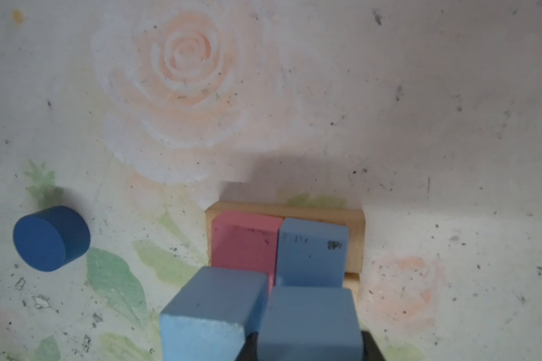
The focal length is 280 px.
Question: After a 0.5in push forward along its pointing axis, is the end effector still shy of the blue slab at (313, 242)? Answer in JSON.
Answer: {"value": true}

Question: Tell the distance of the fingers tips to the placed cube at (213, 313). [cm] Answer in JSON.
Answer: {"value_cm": 3.3}

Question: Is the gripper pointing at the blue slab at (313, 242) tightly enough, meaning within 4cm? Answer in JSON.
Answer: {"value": true}

